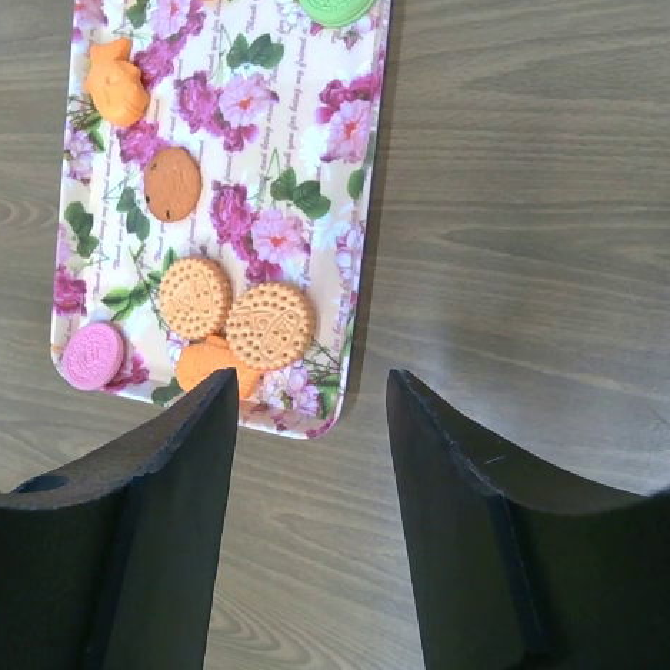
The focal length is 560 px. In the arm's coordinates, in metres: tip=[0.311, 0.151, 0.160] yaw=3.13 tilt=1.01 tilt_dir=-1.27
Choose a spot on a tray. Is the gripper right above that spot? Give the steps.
Tray: at (267, 95)
Going straight down, the gripper lands at: (435, 378)
Gap right in the image: about -0.086 m
Gap up in the image: about 0.155 m
Image right, in the arm's axes = (cos(yaw), sin(yaw)) = (cos(3.13), sin(3.13)) = (-1.000, 0.012)
Image up, in the arm's axes = (-sin(yaw), cos(yaw)) = (-0.012, -1.000)
Move = gap right * image right + gap up * image up = -0.086 * (-1.000, 0.012) + 0.155 * (-0.012, -1.000) = (0.084, -0.156) m
Goal = tip + move = (0.311, 0.151) + (0.084, -0.156) = (0.395, -0.005) m
Distance to move = sqrt(0.084^2 + (-0.156)^2) = 0.177 m
Lined up (within 0.02 m)? 0.177 >= 0.02, so no
